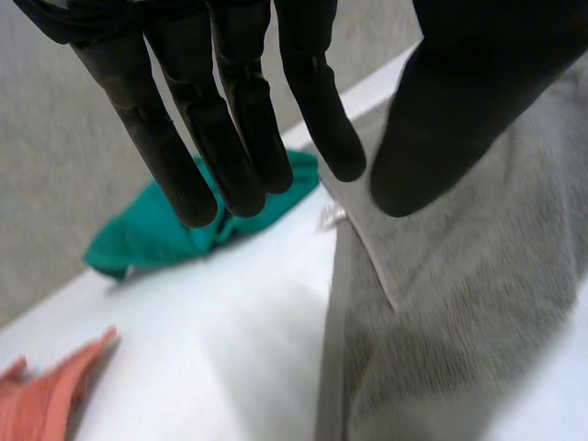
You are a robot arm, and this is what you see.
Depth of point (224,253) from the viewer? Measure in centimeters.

It's 41.9 cm away.

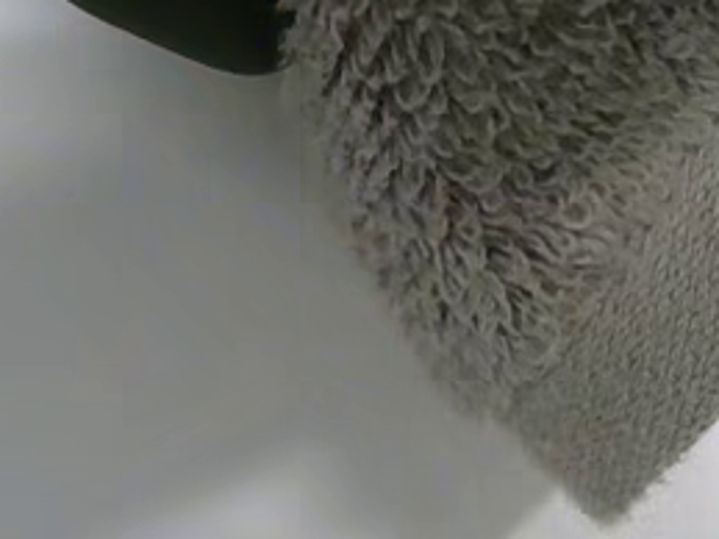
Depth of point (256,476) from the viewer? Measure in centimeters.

It's 16.5 cm away.

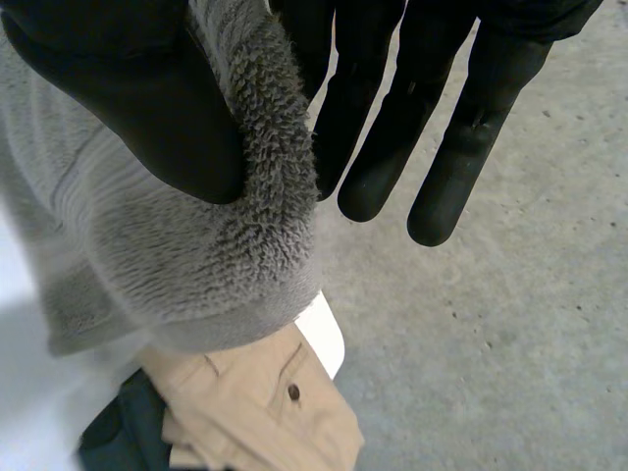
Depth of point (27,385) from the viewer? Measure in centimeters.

It's 28.7 cm away.

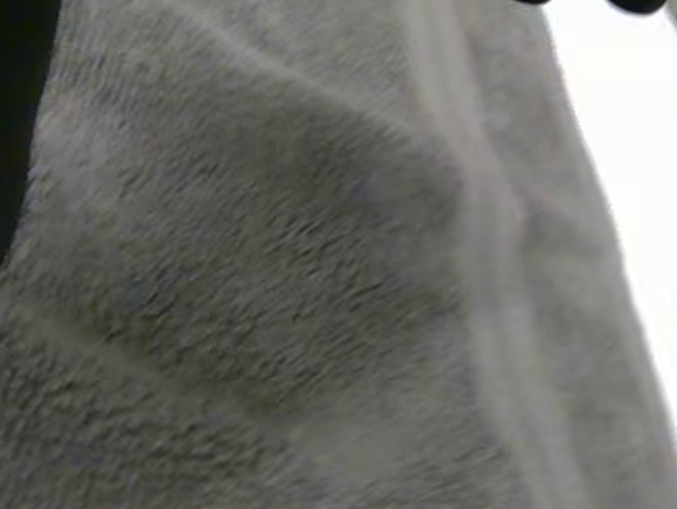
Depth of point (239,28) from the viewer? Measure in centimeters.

It's 23.6 cm away.

